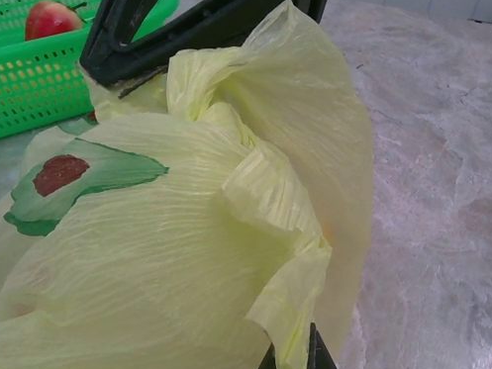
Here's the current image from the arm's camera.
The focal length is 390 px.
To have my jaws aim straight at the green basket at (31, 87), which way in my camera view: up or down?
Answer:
That's a move up.
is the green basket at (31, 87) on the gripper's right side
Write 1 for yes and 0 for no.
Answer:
0
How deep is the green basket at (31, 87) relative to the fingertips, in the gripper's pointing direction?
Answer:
29.6 centimetres in the pointing direction.
